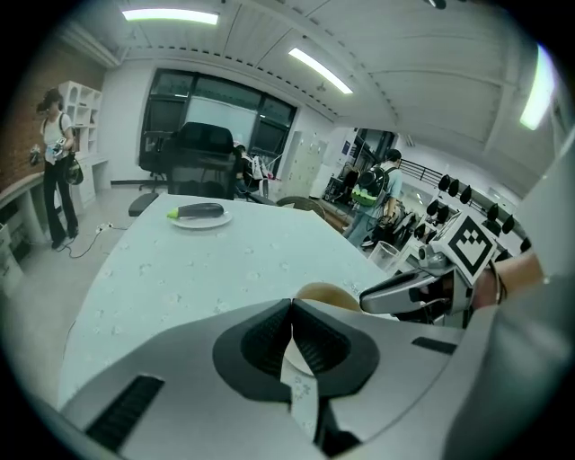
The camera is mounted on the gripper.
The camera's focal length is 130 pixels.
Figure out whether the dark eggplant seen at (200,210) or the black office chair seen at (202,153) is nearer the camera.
The dark eggplant.

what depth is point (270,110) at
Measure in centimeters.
277.1 cm.

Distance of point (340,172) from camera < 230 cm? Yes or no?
No.

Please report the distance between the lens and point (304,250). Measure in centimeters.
39.1 cm.

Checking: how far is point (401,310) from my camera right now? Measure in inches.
4.9 in.

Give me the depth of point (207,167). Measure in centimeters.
74.0 cm.

